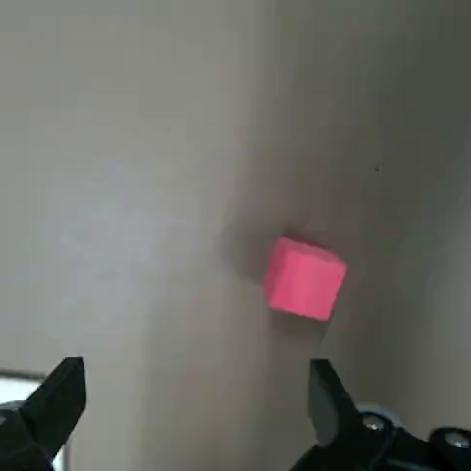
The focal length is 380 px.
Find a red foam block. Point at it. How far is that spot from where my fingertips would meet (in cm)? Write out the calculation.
Where the fingertips would meet: at (199, 364), depth ≈ 15.6 cm
Red foam block: at (304, 279), depth ≈ 35.7 cm
Forward = object depth - fingertip depth = 35.7 - 15.6 = 20.1 cm
Right of the fingertips ≈ 8.8 cm
Down from the fingertips ≈ -1.5 cm
Distance = sqrt(forward^2 + right^2 + down^2) = sqrt(20.1^2 + 8.8^2 + (-1.5)^2) = 22.0 cm
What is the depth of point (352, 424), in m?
0.10
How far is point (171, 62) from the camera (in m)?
0.37
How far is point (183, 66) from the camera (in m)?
0.37
